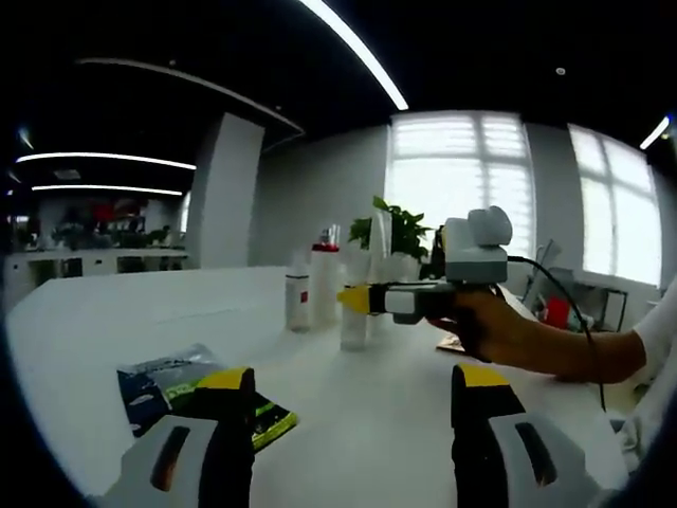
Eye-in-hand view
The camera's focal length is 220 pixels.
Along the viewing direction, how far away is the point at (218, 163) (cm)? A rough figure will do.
211 cm
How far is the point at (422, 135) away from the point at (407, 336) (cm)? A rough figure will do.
255 cm
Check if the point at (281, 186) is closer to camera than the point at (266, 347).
No
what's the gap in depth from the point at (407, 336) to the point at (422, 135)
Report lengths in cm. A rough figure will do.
183 cm
